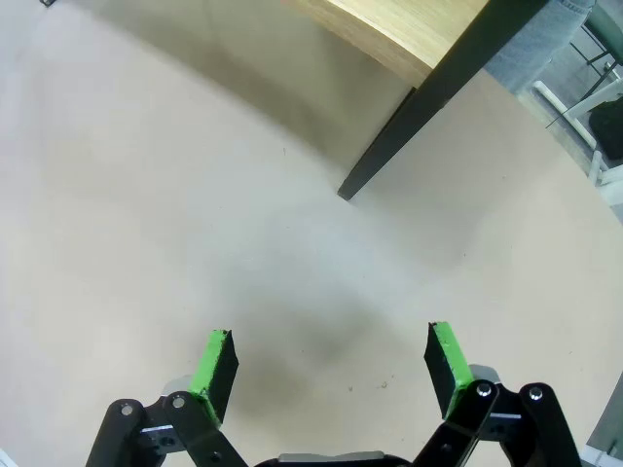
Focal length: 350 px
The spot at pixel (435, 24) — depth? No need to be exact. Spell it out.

Eleven centimetres.

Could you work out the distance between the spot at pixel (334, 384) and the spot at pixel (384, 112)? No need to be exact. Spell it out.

Twenty-two centimetres.

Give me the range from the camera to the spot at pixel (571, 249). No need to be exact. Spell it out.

Twenty-nine centimetres.

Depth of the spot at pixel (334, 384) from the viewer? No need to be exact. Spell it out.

Twenty-four centimetres.

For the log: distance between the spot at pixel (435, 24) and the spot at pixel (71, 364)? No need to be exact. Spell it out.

Thirty-one centimetres.

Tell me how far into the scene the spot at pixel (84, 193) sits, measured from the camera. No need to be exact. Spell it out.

Twenty-three centimetres.

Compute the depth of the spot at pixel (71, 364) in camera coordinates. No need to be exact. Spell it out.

Twenty-two centimetres.

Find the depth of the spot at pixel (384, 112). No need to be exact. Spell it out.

Twenty-seven centimetres.

